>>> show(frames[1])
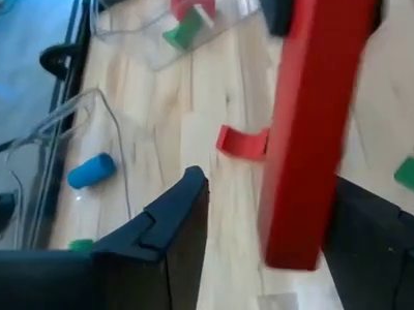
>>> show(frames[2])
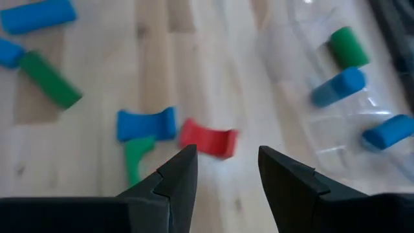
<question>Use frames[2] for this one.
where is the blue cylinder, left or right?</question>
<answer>right</answer>
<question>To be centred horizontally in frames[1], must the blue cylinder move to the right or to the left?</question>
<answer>right</answer>
